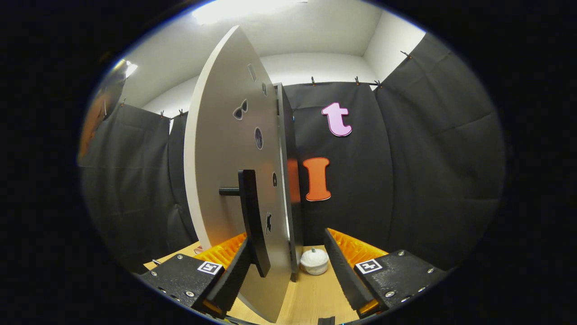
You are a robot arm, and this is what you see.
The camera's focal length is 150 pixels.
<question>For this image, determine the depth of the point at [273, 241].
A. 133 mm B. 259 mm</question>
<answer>B. 259 mm</answer>
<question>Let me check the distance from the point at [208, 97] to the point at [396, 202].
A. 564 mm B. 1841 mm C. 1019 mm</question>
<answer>C. 1019 mm</answer>
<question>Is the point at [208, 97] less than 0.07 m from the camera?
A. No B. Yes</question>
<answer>A. No</answer>
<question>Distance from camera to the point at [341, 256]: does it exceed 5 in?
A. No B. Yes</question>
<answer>A. No</answer>
